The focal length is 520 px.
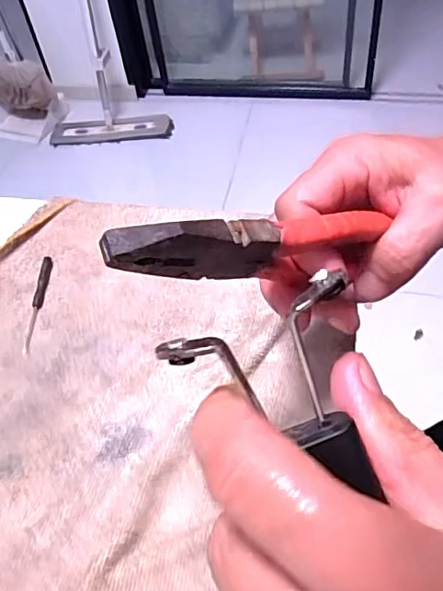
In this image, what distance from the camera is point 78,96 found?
1.817 m

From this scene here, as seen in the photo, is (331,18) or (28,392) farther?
(331,18)

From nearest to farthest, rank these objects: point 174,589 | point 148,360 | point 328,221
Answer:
point 328,221 → point 174,589 → point 148,360

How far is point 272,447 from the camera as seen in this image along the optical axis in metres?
0.134

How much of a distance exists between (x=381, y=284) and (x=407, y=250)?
0.024m

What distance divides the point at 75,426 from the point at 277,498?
9.00 inches

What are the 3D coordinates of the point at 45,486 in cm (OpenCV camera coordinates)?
(-9.9, 10.5, 30.9)

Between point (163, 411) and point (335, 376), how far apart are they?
0.602ft

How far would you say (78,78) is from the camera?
1765 millimetres

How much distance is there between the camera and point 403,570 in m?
0.111

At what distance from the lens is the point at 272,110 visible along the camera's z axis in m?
1.774

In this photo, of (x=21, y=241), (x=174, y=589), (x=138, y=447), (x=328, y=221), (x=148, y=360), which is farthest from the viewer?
(x=21, y=241)

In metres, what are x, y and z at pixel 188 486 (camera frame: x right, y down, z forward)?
(-0.018, 0.104, 0.305)

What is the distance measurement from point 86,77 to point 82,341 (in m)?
1.655

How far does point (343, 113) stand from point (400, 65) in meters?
0.632

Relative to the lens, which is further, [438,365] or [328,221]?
[438,365]

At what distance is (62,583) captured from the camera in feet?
0.918

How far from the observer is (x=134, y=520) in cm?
28.7

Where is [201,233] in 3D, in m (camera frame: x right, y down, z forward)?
(-0.007, -0.024, 0.196)

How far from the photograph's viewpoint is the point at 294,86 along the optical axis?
173.6cm

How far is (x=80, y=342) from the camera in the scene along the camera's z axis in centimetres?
36.9

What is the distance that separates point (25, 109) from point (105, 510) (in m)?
1.725

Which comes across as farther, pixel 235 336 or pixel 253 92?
pixel 253 92
